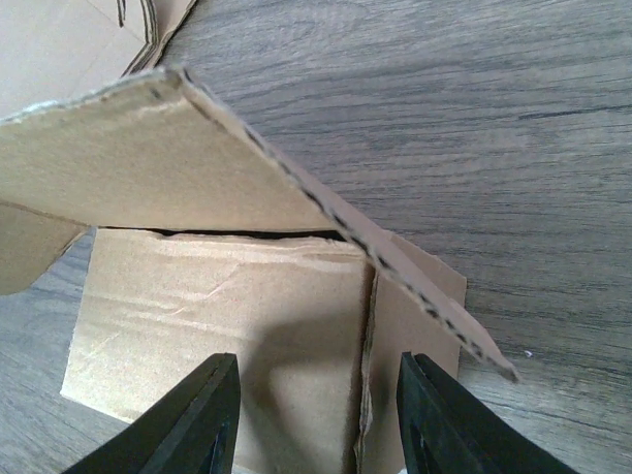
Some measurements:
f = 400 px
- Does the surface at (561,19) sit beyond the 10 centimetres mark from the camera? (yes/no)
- yes
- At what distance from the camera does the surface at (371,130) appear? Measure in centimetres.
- Close to 21.5 centimetres.
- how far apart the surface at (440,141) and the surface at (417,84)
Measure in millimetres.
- Roughly 36 millimetres in a straight line.
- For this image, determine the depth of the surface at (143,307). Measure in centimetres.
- Estimated at 12.2 centimetres.
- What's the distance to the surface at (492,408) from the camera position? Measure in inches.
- Its depth is about 6.4 inches.
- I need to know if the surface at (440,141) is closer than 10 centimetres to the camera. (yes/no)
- no
